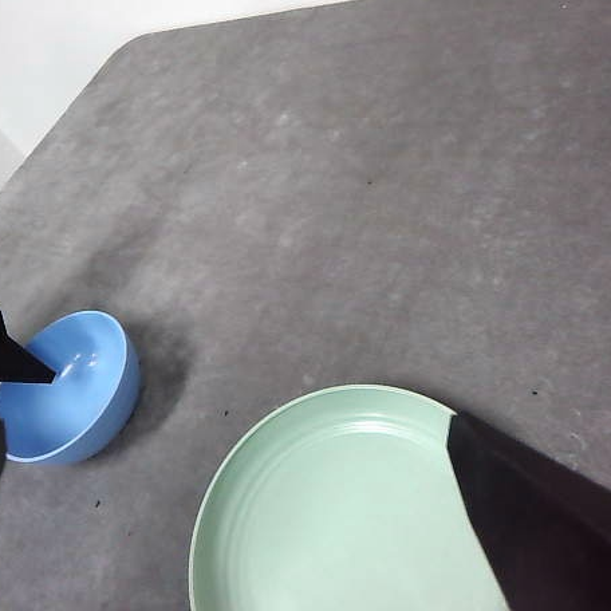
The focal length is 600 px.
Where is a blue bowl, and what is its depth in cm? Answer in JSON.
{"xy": [59, 422], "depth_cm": 51.6}
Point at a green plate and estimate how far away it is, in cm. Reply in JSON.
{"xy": [332, 509], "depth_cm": 37.6}
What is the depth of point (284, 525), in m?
0.38
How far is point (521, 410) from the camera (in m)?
0.36
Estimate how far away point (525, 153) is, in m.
0.47
